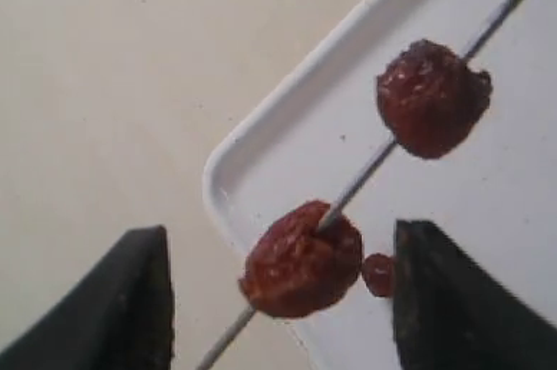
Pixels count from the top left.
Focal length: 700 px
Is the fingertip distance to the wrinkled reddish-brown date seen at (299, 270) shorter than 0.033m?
Yes.
